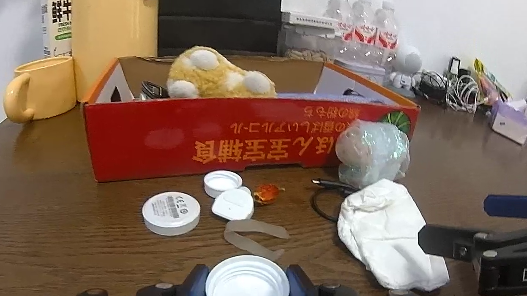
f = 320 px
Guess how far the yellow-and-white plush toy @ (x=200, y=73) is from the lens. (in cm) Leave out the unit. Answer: 25.4
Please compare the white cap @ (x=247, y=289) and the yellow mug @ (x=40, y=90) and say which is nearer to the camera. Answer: white cap
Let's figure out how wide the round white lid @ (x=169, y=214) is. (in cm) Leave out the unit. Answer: 4.0
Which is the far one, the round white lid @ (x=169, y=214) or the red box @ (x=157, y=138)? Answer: red box
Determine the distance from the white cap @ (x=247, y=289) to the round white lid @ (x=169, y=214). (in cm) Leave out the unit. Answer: 8.8
